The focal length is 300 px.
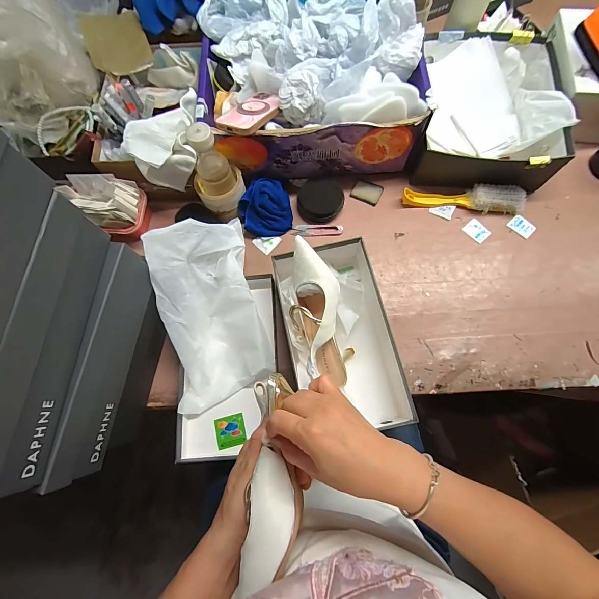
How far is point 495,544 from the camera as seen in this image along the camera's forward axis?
0.25 m

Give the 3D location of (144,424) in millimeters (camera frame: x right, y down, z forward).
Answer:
(-543, 440, 1049)

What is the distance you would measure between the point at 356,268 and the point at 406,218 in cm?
15.8

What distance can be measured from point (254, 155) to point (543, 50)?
0.62m

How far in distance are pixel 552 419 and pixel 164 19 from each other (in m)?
1.60

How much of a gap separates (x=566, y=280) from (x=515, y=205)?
0.17m

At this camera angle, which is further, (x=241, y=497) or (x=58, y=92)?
(x=58, y=92)

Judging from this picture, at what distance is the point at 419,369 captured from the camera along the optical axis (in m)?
0.52

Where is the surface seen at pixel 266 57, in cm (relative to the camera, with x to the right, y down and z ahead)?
(-6.2, -44.9, 55.3)

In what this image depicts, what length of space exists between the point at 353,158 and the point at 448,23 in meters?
0.38

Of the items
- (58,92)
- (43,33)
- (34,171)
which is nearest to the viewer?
(34,171)

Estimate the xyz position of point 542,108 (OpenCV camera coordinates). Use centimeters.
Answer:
(44.8, -35.3, 55.1)

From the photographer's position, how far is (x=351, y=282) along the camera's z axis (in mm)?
500

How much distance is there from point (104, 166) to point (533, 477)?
4.760 feet

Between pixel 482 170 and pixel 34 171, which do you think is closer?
pixel 34 171

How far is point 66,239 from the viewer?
33.3 centimetres

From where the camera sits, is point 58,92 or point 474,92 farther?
point 474,92

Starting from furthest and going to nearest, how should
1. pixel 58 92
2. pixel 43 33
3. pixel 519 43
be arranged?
pixel 519 43 > pixel 58 92 > pixel 43 33

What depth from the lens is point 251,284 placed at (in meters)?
0.55

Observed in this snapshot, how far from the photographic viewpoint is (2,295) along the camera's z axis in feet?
0.88

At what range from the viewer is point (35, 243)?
0.30m

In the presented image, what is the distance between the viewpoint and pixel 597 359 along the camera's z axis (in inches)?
20.09

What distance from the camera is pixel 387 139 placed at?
0.54m
